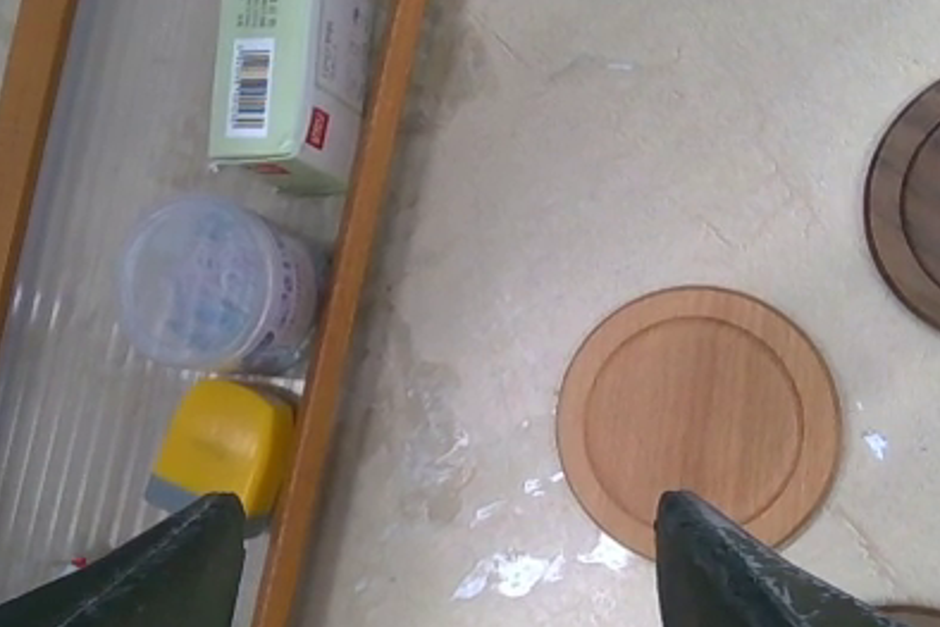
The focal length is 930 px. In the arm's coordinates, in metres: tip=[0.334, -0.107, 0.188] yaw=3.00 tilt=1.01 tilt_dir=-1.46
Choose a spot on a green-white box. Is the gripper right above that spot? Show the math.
Green-white box: pixel (292, 3)
Where the gripper would land: (656, 493)
Error right in the picture ≈ -0.101 m
Error up in the picture ≈ 0.157 m
Picture right, in the arm's axes = (cos(yaw), sin(yaw)) = (cos(3.00), sin(3.00)) = (-0.990, 0.141)
Picture up, in the arm's axes = (-sin(yaw), cos(yaw)) = (-0.141, -0.990)
Move = error right × picture right + error up × picture up = -0.101 × (-0.990, 0.141) + 0.157 × (-0.141, -0.990) = (0.078, -0.170) m
Goal = tip + move = (0.334, -0.107) + (0.078, -0.170) = (0.412, -0.277) m
Length of the move = √(0.078² + (-0.170)²) = 0.187 m
Lined up (within 0.02 m)? 0.187 ≥ 0.02, so no
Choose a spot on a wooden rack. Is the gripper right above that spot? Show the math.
Wooden rack: pixel (363, 230)
Where the gripper would land: (656, 493)
Error right in the picture ≈ -0.093 m
Error up in the picture ≈ 0.090 m
Picture right, in the arm's axes = (cos(yaw), sin(yaw)) = (cos(3.00), sin(3.00)) = (-0.990, 0.141)
Picture up, in the arm's axes = (-sin(yaw), cos(yaw)) = (-0.141, -0.990)
Move = error right × picture right + error up × picture up = -0.093 × (-0.990, 0.141) + 0.090 × (-0.141, -0.990) = (0.079, -0.102) m
Goal = tip + move = (0.334, -0.107) + (0.079, -0.102) = (0.413, -0.209) m
Length of the move = √(0.079² + (-0.102)²) = 0.129 m
Lined up (within 0.02 m)? 0.129 ≥ 0.02, so no
